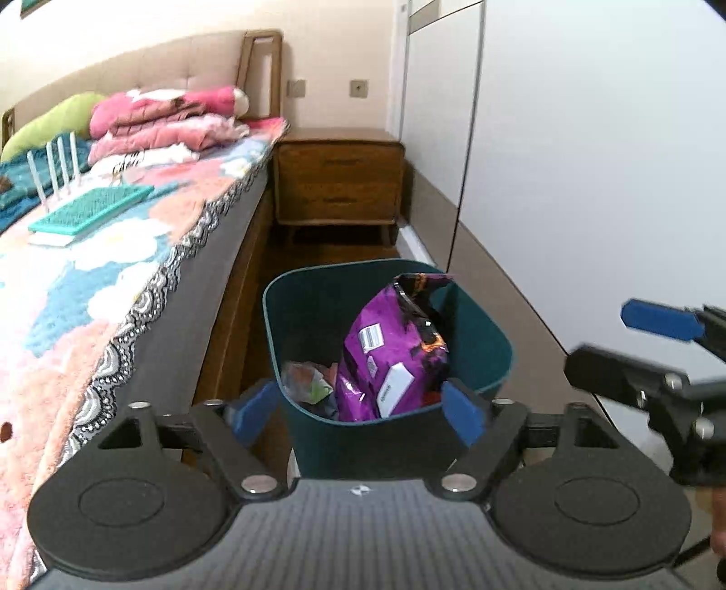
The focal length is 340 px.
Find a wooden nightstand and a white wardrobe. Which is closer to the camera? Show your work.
Wooden nightstand: pixel (340, 178), depth ≈ 120.4 cm
White wardrobe: pixel (589, 158), depth ≈ 35.2 cm
Comparison: 35.2 < 120.4
Closer to the camera: white wardrobe
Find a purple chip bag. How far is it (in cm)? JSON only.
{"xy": [390, 358], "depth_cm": 26.5}
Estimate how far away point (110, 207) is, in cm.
45.0
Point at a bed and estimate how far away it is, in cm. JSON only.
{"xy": [136, 253], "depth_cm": 36.4}
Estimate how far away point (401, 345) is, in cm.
27.2
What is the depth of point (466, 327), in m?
0.37
